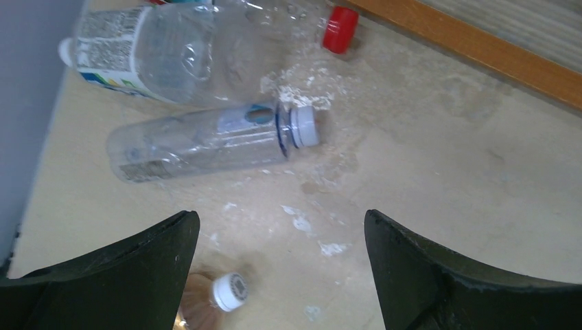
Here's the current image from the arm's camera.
1. Tell me where the bottle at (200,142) is, measured from the fingertips: x, y, z in mm, camera axes x right, y up, z backward.
-71, 45, -96
